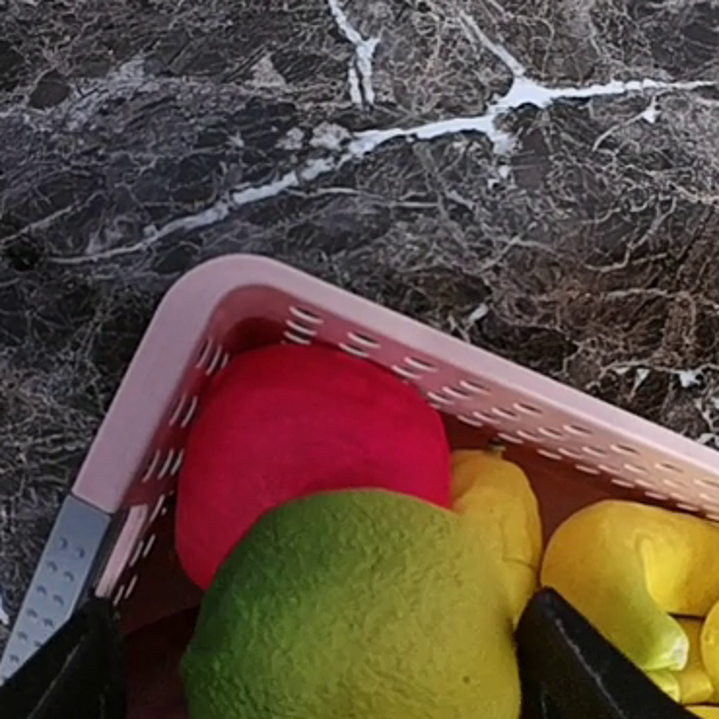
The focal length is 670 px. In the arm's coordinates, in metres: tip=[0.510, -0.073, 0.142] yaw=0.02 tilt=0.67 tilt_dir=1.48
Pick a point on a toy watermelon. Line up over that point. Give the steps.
Toy watermelon: pixel (296, 420)
Where the gripper would land: (323, 630)
Error right in the picture ≈ -0.001 m
Error up in the picture ≈ 0.035 m
Picture right, in the arm's axes = (cos(yaw), sin(yaw)) = (cos(0.02), sin(0.02)) = (1.000, 0.020)
Picture up, in the arm's axes = (-sin(yaw), cos(yaw)) = (-0.020, 1.000)
Move = error right * picture right + error up * picture up = -0.001 * (1.000, 0.020) + 0.035 * (-0.020, 1.000) = (-0.002, 0.035) m
Target = tip + move = (0.510, -0.073) + (-0.002, 0.035) = (0.508, -0.038) m
Distance to move = sqrt((-0.002)^2 + 0.035^2) = 0.035 m
Lined up before moving (within 0.02 m)? 0.035 >= 0.02, so no
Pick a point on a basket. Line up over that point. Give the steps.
Basket: pixel (115, 541)
Where the gripper would land: (323, 630)
Error right in the picture ≈ -0.043 m
Error up in the picture ≈ 0.007 m
Picture right, in the arm's axes = (cos(yaw), sin(yaw)) = (cos(0.02), sin(0.02)) = (1.000, 0.020)
Picture up, in the arm's axes = (-sin(yaw), cos(yaw)) = (-0.020, 1.000)
Move = error right * picture right + error up * picture up = -0.043 * (1.000, 0.020) + 0.007 * (-0.020, 1.000) = (-0.043, 0.006) m
Target = tip + move = (0.510, -0.073) + (-0.043, 0.006) = (0.467, -0.067) m
Distance to move = sqrt((-0.043)^2 + 0.006^2) = 0.043 m
Lined up before moving (within 0.02 m)? 0.043 >= 0.02, so no
